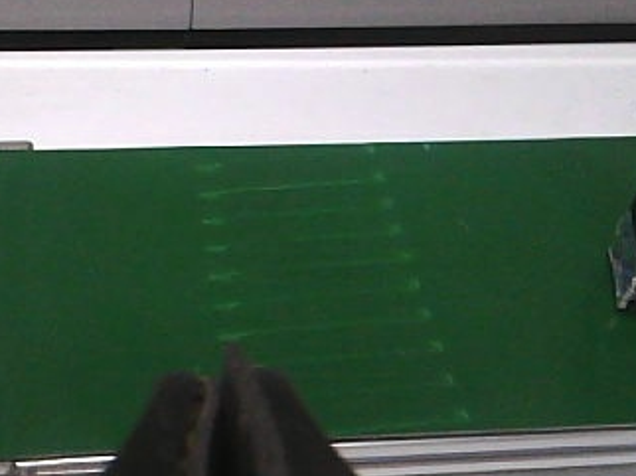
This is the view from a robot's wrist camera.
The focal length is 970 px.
From the camera, how far is the surface at (x=99, y=291) (m)? Tell me briefly. The camera is 0.353m from the surface at (x=99, y=291).
Find the depth of the surface at (x=105, y=151). [m] Tell me briefly. I'd say 0.405m.
Compare the surface at (x=261, y=166) with the surface at (x=382, y=473): which one is closer to the camera? Tell me briefly. That's the surface at (x=382, y=473).
Compute the depth of the surface at (x=91, y=184) in camera coordinates. [m] Tell me briefly. It's 0.391m away.
Report the depth value at the surface at (x=105, y=275). [m] Tell me briefly. I'd say 0.358m.
